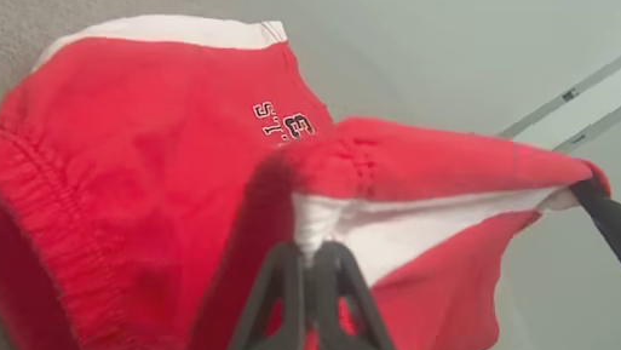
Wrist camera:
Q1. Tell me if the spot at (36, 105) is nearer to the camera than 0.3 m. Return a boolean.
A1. true

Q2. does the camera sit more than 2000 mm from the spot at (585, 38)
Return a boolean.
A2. false

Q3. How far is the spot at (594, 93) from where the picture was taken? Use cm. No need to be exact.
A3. 137

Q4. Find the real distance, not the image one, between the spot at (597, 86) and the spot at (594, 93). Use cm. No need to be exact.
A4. 2

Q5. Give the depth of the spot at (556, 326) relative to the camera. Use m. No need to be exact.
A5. 1.13

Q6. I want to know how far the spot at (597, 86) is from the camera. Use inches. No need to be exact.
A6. 54

